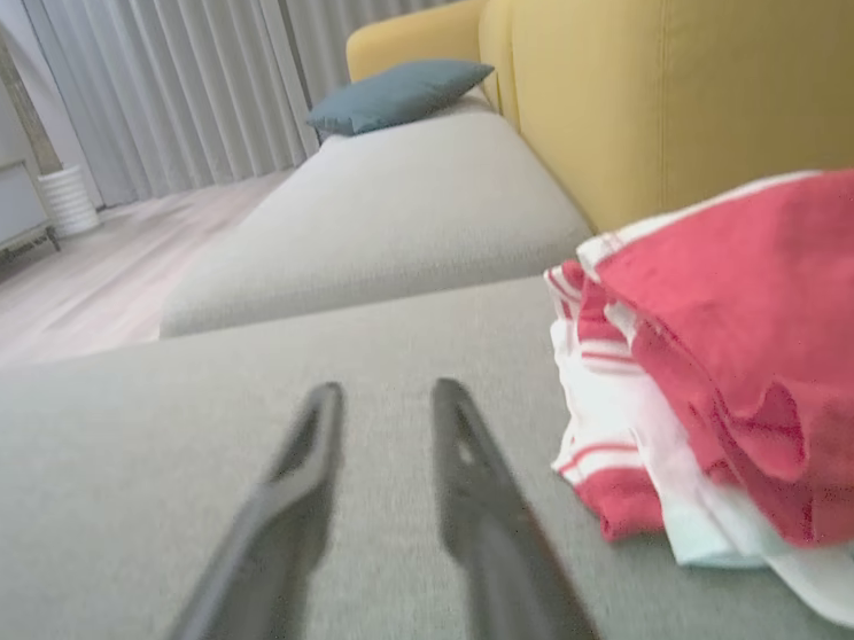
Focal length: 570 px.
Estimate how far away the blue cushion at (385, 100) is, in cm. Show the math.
True span ≈ 55.4 cm
Endpoints: (315, 127), (483, 64)
Apparent span = sqrt((483 - 315)^2 + (127 - 64)^2) = 179 px
Distance from the camera = focal length * true span / apparent span = 570 * 55.4 / 179 = 176.4 cm
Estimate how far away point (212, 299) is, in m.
0.70
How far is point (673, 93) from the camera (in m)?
0.49
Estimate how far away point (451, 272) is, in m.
0.64
